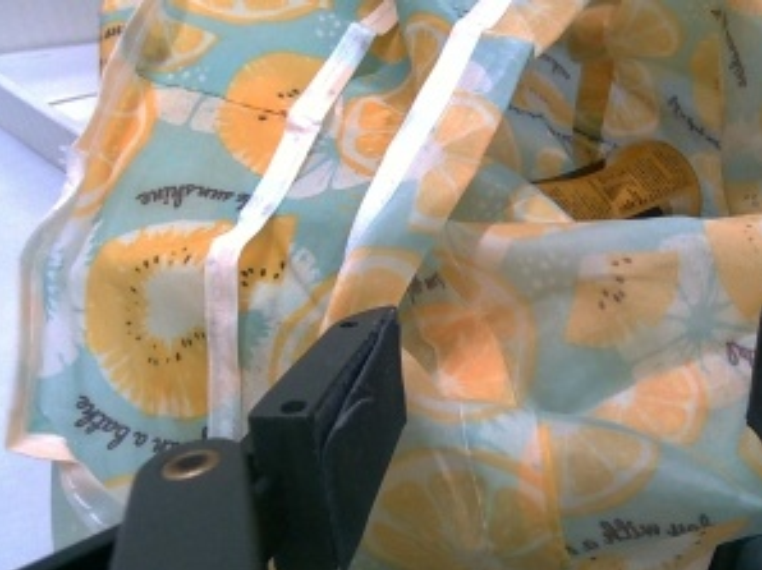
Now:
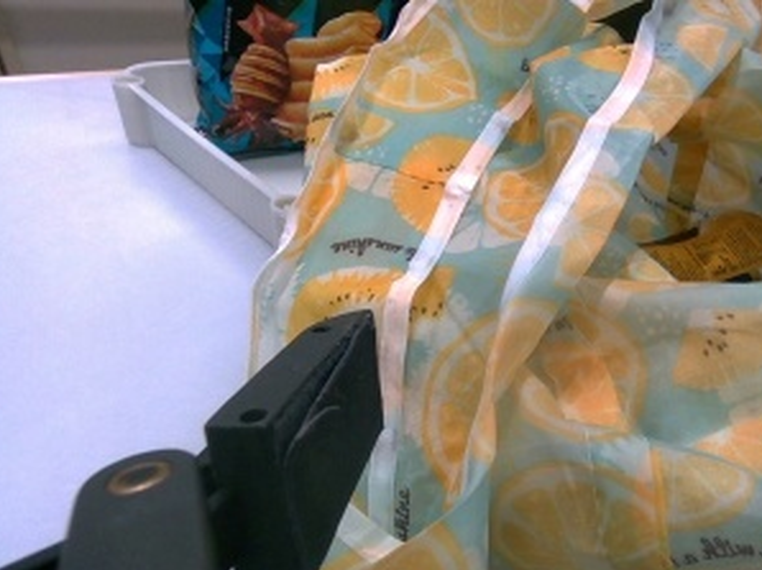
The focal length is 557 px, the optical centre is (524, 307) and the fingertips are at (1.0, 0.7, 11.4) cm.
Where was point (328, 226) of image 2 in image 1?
[133, 171]
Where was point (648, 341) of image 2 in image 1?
[535, 295]
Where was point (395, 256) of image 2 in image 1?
[223, 206]
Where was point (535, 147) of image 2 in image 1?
[403, 65]
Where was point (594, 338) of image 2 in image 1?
[473, 296]
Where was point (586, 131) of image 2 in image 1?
[452, 38]
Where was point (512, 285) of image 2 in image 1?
[357, 232]
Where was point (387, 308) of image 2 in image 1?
[208, 270]
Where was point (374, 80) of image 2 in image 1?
out of view
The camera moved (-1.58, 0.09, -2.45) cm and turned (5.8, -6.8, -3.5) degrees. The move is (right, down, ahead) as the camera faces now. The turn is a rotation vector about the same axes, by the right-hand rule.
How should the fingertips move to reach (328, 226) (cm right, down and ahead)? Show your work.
Match in image 1: (133, 171)
Lens distortion: small
Without the rotation = (133, 171) rotated by (-5.8, 6.8, 3.5) degrees = (237, 217)
Shift in x = 237 - 328 = -91 px
Pixels from centre = 237 - 524 = -287 px
Depth = (focal length * move right - pixels from centre * move ahead) / shift = (557 * (-1.58) - (-287) * (-2.45)) / (-91) = (-880.06 - 703.15) / (-91) = -1583.21 / (-91) = 17.4 cm
Right of the camera = (x - centre x) * depth / focal length = (328 - 524) * 17.4 / 557 = -6.1 cm
Down from the camera = (y - centre y) * depth / focal length = (226 - 307) * 17.4 / 557 = -2.5 cm
Offset = (right, down, depth) - fingertips = (-6.1, -2.5, 17.4) - (1.0, 0.7, 11.4) = (-7.1, -3.2, 6.0) cm
If I closed now, would that point be between the fingertips? no
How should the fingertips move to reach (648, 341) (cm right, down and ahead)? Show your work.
Match in image 1: (535, 295)
Lens distortion: small
Without the rotation = (535, 295) rotated by (-5.8, 6.8, 3.5) degrees = (601, 354)
Shift in x = 601 - 648 = -47 px
Pixels from centre = 601 - 524 = 77 px
Depth = (focal length * move right - pixels from centre * move ahead) / shift = (557 * (-1.58) - 77 * (-2.45)) / (-47) = (-880.06 - (-188.65)) / (-47) = -691.41 / (-47) = 14.7 cm
Right of the camera = (x - centre x) * depth / focal length = (648 - 524) * 14.7 / 557 = 3.3 cm
Down from the camera = (y - centre y) * depth / focal length = (341 - 307) * 14.7 / 557 = 0.9 cm
Offset = (right, down, depth) - fingertips = (3.3, 0.9, 14.7) - (1.0, 0.7, 11.4) = (2.3, 0.2, 3.3) cm
If I closed now, would that point be between the fingertips? no
